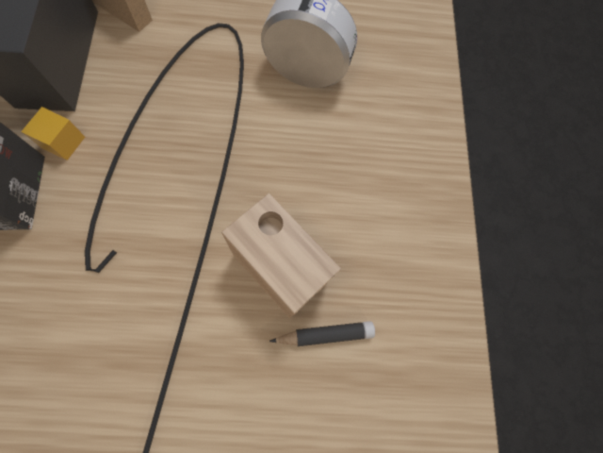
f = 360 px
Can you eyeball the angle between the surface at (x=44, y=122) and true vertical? 90°
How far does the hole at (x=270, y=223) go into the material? 1.4 cm
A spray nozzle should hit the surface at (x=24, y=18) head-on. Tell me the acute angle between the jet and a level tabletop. 90°
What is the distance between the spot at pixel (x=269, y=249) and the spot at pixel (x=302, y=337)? 8.7 cm
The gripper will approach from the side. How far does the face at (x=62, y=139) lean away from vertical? 0°
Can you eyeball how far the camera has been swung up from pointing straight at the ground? 18°
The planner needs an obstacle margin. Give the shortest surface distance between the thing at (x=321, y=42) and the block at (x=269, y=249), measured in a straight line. 14.8 cm
